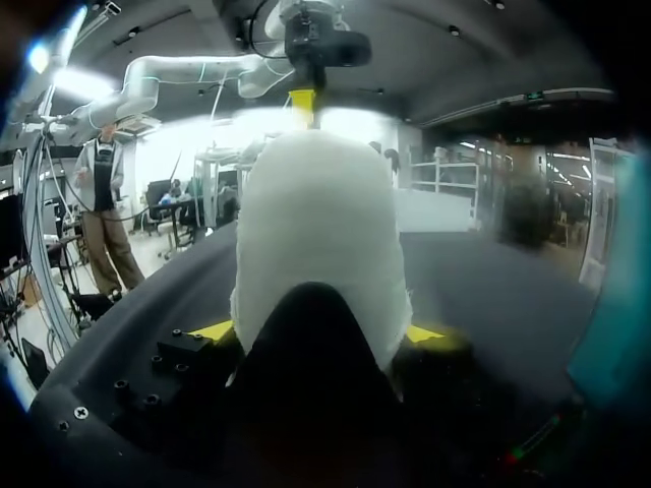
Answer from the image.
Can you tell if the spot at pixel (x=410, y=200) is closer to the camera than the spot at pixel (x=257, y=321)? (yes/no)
No
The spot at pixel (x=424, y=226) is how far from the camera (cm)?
Roughly 48.2 centimeters
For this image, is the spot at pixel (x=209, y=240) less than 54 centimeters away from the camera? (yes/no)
Yes
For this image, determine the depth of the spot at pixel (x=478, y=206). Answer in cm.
Roughly 265.8 centimeters
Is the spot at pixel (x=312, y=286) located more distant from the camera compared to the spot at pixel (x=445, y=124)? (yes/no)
No
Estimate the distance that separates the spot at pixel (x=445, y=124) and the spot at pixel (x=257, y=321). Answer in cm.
Roughly 559.5 centimeters
